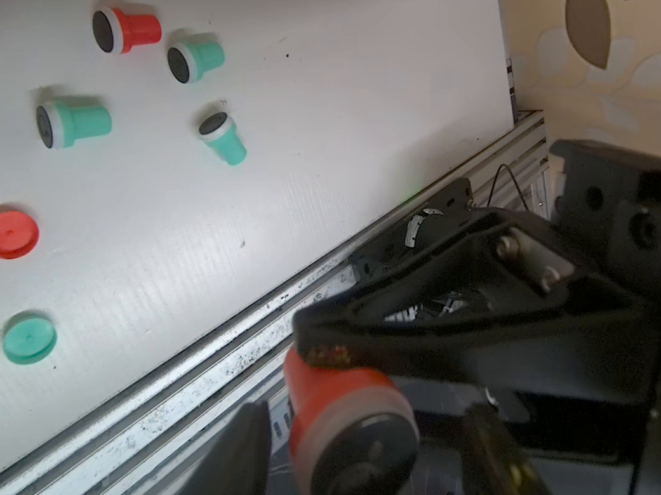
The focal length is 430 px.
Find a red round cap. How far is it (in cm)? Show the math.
Location: (11, 229)
Endpoints: (9, 211), (9, 259)
Size in the image = 259 - 211 = 48 px
Actual size ~ 2.7 cm
Depth = focal length * actual size / size in the image = 430 * 2.7 / 48 = 24.2 cm
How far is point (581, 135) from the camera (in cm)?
63.2
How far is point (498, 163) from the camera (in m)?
0.587
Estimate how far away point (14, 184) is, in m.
0.251
